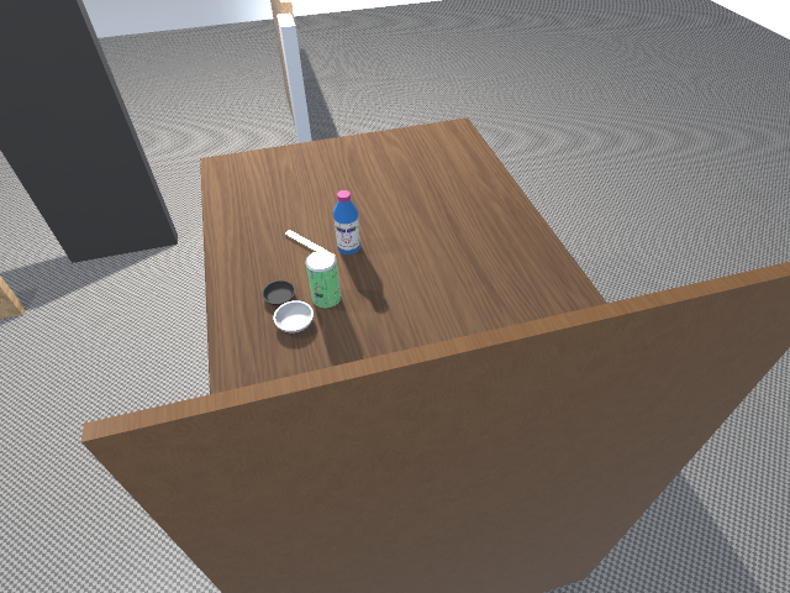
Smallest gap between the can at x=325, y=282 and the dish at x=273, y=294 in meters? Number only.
0.04

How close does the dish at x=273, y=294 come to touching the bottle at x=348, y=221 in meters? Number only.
0.16

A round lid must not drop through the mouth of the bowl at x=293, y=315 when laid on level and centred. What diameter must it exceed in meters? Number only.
0.08

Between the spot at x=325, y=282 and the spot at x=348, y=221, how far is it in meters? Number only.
0.19

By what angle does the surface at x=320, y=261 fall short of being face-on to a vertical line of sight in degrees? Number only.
0

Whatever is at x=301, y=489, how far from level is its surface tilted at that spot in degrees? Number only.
90

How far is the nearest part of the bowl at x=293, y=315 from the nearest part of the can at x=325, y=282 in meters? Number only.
0.02

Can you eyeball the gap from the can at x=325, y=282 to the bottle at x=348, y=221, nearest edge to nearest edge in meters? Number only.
0.12

